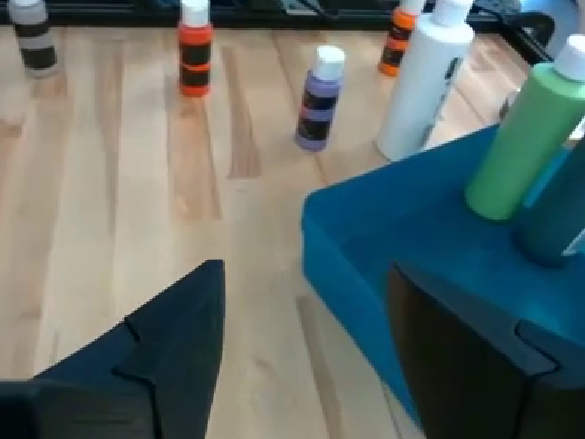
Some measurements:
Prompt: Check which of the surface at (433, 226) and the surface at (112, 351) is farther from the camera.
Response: The surface at (433, 226).

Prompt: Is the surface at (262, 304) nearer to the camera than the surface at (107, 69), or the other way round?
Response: The surface at (262, 304).

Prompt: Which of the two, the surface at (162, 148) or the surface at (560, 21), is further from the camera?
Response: The surface at (560, 21).

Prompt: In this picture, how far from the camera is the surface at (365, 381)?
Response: 12.9 inches.

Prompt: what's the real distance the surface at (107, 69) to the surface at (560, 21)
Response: 119.6 inches.

